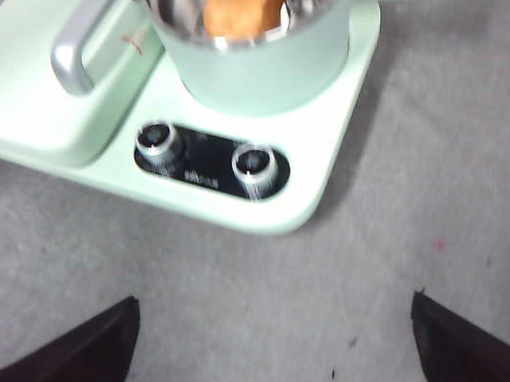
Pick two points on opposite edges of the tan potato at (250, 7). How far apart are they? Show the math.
Physical size ≈ 5.6 cm
Edges: (204, 7), (280, 7)
Size in the image = 280 - 204 = 76 px
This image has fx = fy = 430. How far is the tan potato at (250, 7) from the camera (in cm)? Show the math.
Depth = focal length * physical size / size in the image = 430 * 5.6 / 76 = 31.7 cm
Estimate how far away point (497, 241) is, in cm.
34.4
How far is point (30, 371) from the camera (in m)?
0.082
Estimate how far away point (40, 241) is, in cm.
40.4
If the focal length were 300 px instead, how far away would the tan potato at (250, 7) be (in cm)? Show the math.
Depth = focal length * physical size / size in the image = 300 * 5.6 / 76 = 22.1 cm
